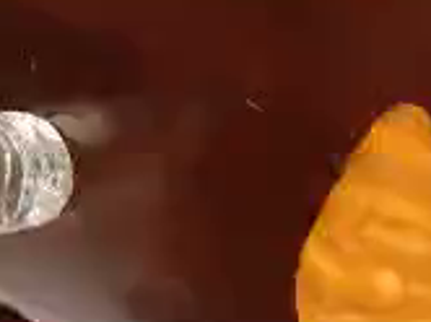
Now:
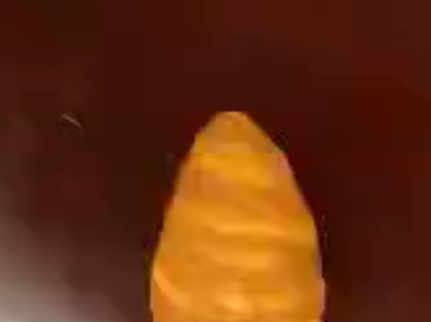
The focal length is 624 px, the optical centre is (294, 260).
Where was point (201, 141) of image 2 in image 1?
[377, 130]
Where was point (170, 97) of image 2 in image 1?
[347, 93]
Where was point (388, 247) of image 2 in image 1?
out of view
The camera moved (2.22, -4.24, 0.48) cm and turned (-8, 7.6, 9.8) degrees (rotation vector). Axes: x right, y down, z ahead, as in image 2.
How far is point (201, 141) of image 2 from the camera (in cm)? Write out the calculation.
Match in image 1: (377, 130)
Lens distortion: small
Corrected for the turn = (377, 130) rotated by (8, -7.6, -9.8) degrees = (264, 32)
Parallax in y = 32 - 141 = -109 px
Pixels from centre = 32 - 260 = -228 px
Depth = (focal length × move down - pixels from centre × move ahead) / parallax = (624 × (-4.24) - (-228) × 0.48) / (-109) = (-2645.76 - (-109.44)) / (-109) = -2536.32 / (-109) = 23.3 cm
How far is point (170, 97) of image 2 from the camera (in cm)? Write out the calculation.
Match in image 1: (347, 93)
Lens distortion: small
Corrected for the turn = (347, 93) rotated by (8, -7.6, -9.8) degrees = (227, -4)
Parallax in y = -4 - 97 = -101 px
Pixels from centre = -4 - 260 = -264 px
Depth = (focal length × move down - pixels from centre × move ahead) / parallax = (624 × (-4.24) - (-264) × 0.48) / (-101) = (-2645.76 - (-126.72)) / (-101) = -2519.04 / (-101) = 24.9 cm
